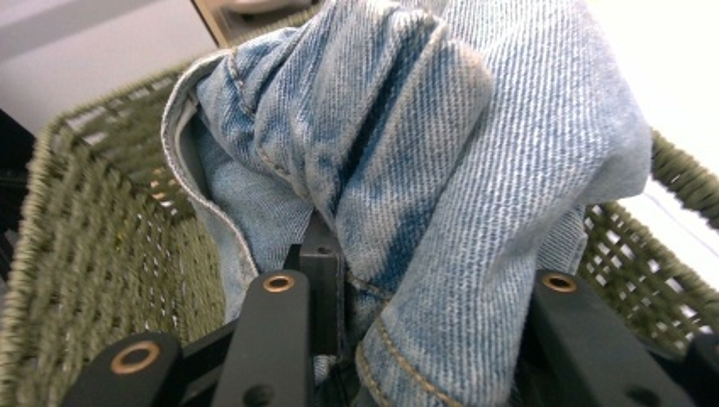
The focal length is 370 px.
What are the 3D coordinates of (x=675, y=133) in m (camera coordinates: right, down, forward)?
(0.228, -0.051, 0.264)

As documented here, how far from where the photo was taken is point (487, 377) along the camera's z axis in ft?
0.200

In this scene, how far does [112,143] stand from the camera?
236 mm

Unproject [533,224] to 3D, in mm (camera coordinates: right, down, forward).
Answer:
(29, 3, 61)

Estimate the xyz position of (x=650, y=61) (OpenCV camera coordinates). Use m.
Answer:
(0.242, -0.119, 0.304)

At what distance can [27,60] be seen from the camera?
1016 mm

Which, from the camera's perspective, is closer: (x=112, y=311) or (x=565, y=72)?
(x=565, y=72)

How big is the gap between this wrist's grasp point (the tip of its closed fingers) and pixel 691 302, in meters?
0.137

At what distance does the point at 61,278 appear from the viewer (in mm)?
171

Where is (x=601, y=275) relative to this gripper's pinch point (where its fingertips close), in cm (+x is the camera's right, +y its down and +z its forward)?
(12.4, 3.2, 8.9)

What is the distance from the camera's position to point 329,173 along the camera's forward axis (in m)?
0.076

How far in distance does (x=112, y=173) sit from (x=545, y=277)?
267 millimetres

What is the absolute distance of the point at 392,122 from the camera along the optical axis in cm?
6.6

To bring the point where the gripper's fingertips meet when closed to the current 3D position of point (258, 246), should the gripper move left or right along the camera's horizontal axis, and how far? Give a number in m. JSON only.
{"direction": "left", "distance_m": 0.038}

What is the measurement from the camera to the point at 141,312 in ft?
0.708

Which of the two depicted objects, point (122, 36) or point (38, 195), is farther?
point (122, 36)

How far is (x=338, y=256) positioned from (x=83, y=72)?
1.366m

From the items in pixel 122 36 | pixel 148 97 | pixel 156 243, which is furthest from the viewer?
pixel 122 36

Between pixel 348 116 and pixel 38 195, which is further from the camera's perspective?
pixel 38 195

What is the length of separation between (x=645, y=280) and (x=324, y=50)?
0.183 metres

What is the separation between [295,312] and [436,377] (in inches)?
1.04

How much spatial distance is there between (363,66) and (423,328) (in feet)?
0.157

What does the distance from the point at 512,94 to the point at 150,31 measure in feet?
4.303

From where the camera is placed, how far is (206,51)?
1.203 m

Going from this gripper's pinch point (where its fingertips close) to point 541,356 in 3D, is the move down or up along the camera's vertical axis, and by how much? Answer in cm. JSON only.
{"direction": "down", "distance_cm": 2.1}

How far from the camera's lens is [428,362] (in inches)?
2.47

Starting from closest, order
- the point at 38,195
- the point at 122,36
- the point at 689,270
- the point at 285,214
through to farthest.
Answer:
the point at 285,214 → the point at 689,270 → the point at 38,195 → the point at 122,36
